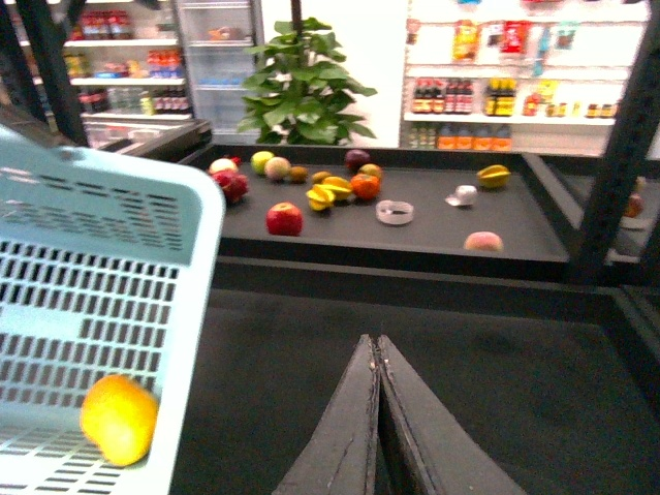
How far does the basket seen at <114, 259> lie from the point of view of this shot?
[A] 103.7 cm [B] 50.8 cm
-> B
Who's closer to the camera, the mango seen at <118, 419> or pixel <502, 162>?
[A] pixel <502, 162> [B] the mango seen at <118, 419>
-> B
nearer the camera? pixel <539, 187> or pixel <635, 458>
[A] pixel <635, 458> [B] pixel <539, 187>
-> A
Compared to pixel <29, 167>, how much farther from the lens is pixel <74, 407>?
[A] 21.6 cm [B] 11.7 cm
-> B
